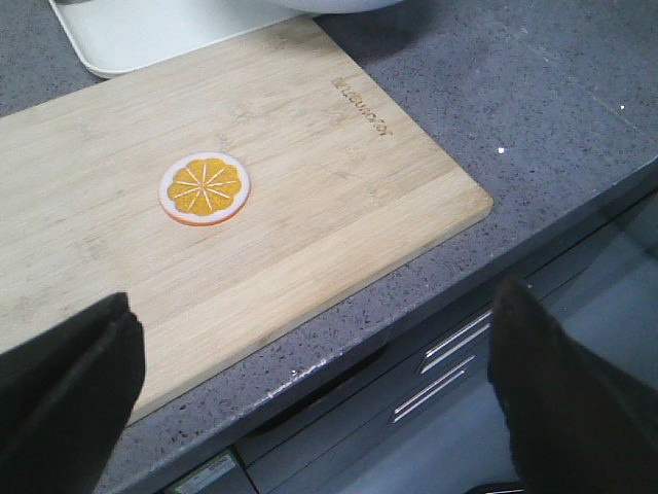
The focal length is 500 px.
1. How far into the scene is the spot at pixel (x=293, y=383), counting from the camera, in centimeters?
around 28.1 cm
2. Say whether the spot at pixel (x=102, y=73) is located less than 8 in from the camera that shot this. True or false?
false
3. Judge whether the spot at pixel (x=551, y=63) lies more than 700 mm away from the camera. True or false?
false
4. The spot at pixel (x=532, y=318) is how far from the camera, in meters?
around 0.090 m
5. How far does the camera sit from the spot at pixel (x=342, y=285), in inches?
around 11.8 in
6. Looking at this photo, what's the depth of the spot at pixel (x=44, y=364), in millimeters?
around 71 mm
